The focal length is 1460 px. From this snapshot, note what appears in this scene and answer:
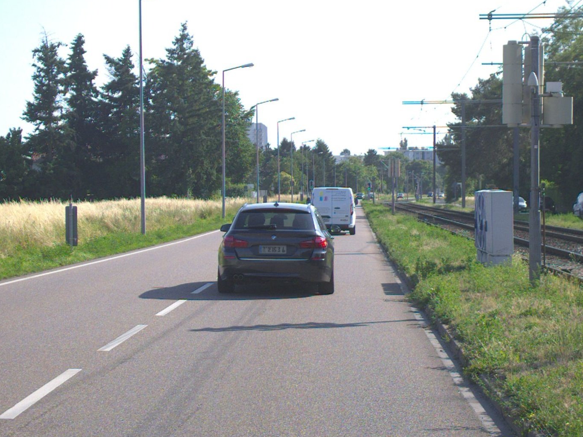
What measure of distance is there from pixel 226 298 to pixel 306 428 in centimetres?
1272

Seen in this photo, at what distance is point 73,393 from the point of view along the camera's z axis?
11625 millimetres

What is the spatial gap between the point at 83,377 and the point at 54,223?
29.1 meters

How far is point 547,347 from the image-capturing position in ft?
41.7

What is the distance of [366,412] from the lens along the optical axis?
1082 cm

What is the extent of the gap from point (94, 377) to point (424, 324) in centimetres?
656

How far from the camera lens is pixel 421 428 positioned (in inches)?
398

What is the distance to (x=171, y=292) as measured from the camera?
24.0 m

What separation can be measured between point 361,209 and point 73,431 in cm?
5022

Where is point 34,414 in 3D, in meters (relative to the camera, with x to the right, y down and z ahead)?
(-1.84, 1.40, 10.49)

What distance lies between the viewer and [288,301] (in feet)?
72.7

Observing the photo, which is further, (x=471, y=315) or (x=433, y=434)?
(x=471, y=315)

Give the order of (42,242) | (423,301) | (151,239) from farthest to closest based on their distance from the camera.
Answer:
1. (151,239)
2. (42,242)
3. (423,301)

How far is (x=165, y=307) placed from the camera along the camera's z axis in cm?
2079

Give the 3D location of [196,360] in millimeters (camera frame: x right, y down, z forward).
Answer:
(-909, 1354, 14023)

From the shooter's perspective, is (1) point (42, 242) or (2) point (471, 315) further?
(1) point (42, 242)

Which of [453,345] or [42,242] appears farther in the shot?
[42,242]

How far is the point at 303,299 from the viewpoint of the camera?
2266 cm

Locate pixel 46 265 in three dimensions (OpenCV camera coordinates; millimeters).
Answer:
(-5209, 990, 31083)

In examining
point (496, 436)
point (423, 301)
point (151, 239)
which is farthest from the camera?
point (151, 239)

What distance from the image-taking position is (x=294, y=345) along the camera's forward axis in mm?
15644

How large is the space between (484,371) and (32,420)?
13.0 ft

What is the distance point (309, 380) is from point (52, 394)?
2.32 metres
